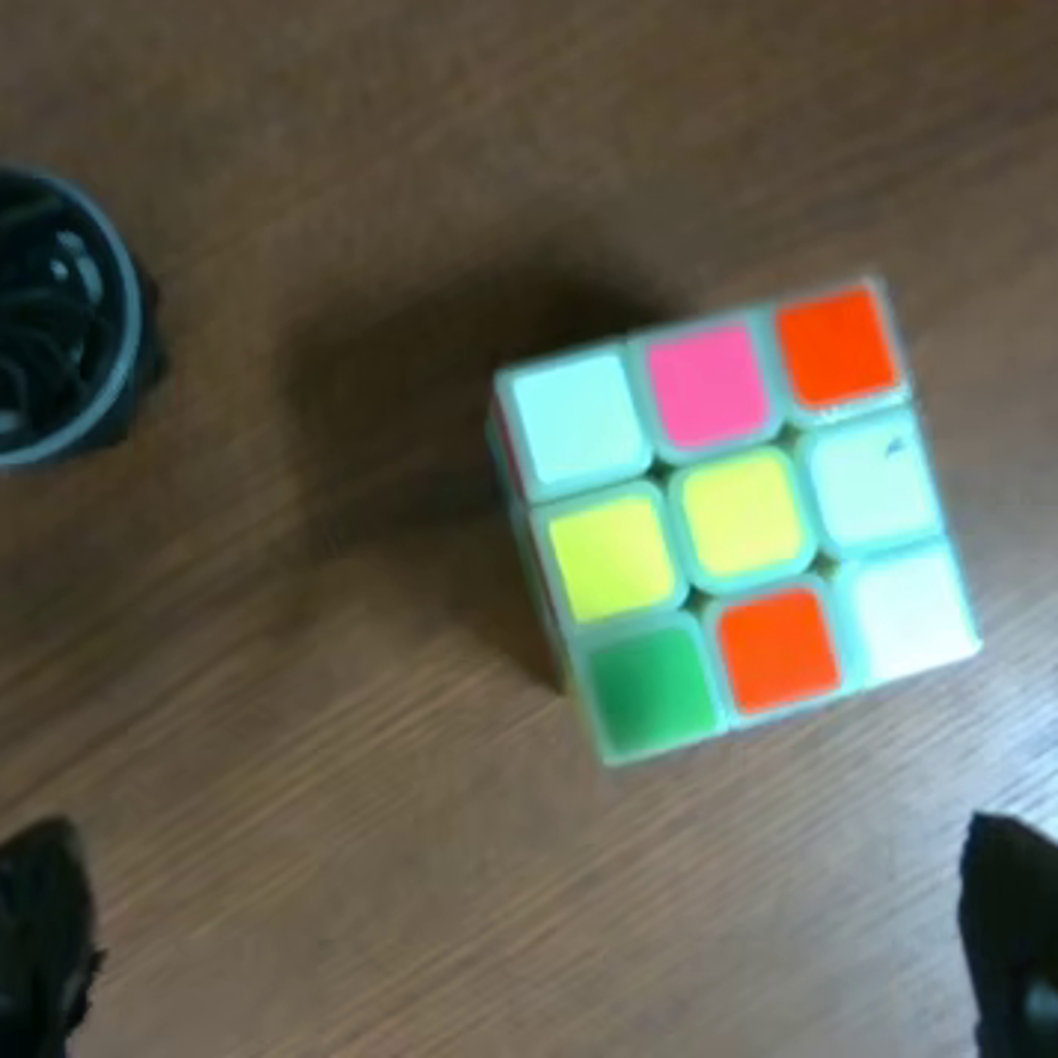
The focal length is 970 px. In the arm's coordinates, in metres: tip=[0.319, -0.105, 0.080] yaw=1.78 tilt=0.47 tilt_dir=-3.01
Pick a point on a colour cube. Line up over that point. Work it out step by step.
Colour cube: at (708, 444)
Where the gripper would land: (484, 722)
Offset right in the image ≈ 0.029 m
Offset up in the image ≈ 0.047 m
Image right, in the arm's axes = (cos(yaw), sin(yaw)) = (cos(1.78), sin(1.78)) = (-0.208, 0.978)
Image up, in the arm's axes = (-sin(yaw), cos(yaw)) = (-0.978, -0.208)
Move = offset right * image right + offset up * image up = 0.029 * (-0.208, 0.978) + 0.047 * (-0.978, -0.208) = (-0.052, 0.019) m
New position = tip + move = (0.319, -0.105) + (-0.052, 0.019) = (0.267, -0.086) m
Length of the move = sqrt((-0.052)^2 + 0.019^2) = 0.055 m
Lined up to begin with (within 0.02 m)? 0.055 >= 0.02, so no
